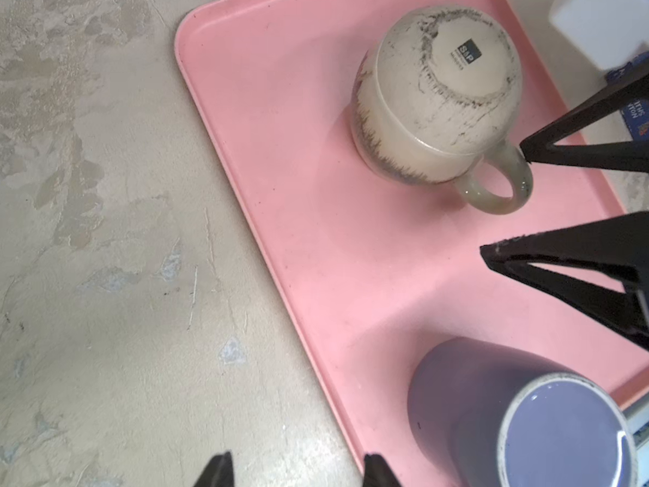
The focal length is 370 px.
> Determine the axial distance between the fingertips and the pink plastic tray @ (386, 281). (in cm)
16.0 cm from the fingertips.
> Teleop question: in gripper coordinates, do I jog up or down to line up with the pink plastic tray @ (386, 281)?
The gripper should go down.
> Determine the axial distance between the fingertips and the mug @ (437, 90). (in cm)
14.3 cm from the fingertips.
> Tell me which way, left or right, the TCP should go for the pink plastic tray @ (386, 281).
I'm going with right.
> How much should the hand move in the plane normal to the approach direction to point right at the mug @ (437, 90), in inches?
Go 3.0 in to the right and 2.5 in up.
